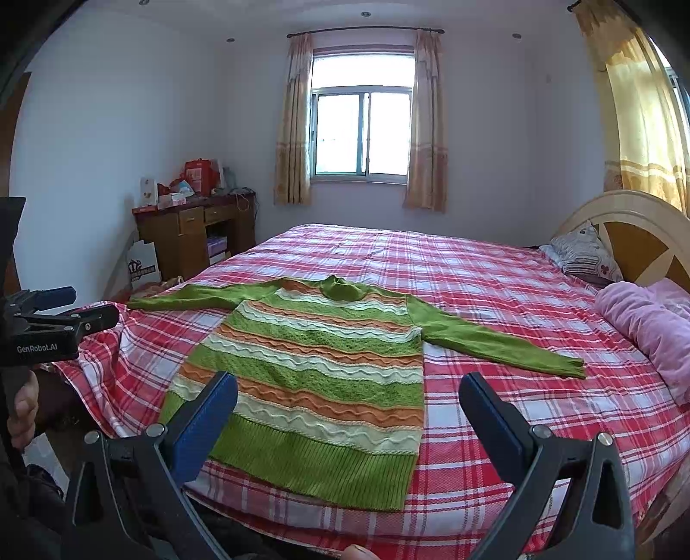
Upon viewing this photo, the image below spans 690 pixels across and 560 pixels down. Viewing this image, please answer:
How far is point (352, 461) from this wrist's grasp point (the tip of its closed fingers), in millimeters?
196

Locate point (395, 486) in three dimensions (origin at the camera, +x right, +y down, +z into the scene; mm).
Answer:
(50, 201, 222)

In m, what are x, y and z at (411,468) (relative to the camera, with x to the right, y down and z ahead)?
(0.070, 0.191, 0.239)

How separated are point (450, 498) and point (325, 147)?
8.469 ft

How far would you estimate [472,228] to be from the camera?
6.861 ft

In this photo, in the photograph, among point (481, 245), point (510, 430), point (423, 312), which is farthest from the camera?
point (481, 245)

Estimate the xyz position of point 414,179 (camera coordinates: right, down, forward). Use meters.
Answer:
(0.562, -0.966, 2.029)

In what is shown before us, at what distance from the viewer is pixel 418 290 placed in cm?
70.0

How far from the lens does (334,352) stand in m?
0.435

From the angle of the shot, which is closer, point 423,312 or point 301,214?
point 423,312

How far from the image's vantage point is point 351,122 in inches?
81.37

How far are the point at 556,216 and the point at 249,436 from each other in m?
2.190

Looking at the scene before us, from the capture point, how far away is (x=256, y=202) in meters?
2.419

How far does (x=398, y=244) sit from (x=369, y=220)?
3.916ft

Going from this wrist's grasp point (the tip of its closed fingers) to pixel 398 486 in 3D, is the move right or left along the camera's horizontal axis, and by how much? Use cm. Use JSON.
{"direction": "right", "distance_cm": 5.2}

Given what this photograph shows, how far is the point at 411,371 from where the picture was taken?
38.6 centimetres

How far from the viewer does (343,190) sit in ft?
7.374

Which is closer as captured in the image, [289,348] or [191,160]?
[289,348]

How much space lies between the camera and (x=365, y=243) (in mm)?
1182

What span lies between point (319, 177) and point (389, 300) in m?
1.998

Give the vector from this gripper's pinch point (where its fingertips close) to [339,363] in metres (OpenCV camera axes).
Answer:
(-0.014, 0.071, 0.276)

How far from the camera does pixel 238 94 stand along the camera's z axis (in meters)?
2.004

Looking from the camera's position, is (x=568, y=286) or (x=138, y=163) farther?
(x=138, y=163)

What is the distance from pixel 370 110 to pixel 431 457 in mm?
2552

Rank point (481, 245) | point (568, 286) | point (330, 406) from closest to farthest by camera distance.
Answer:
point (330, 406) → point (568, 286) → point (481, 245)

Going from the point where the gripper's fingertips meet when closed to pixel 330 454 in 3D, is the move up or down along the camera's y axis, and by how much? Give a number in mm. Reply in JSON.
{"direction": "down", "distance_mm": 146}

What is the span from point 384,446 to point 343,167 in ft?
7.899
